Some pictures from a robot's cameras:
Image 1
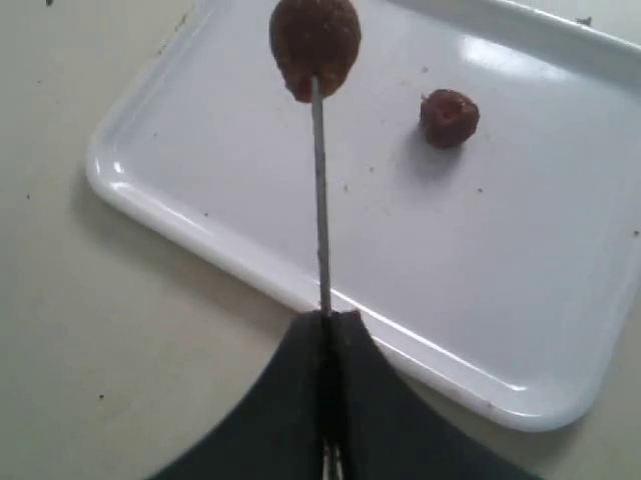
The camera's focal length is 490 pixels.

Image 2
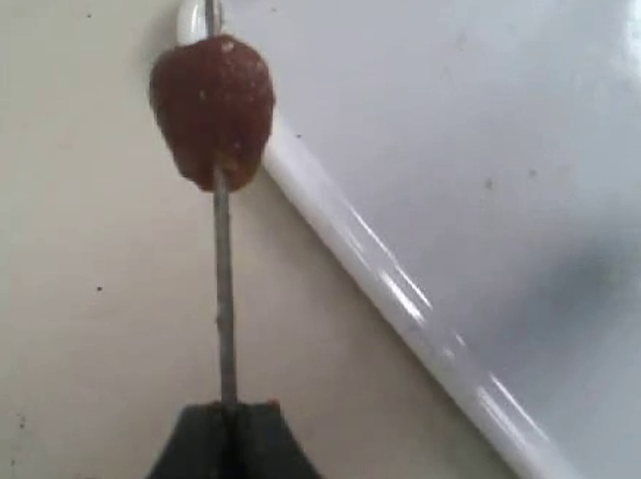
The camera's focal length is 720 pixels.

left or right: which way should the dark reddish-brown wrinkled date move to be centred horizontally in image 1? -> Left
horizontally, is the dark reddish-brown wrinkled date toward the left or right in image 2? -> Left
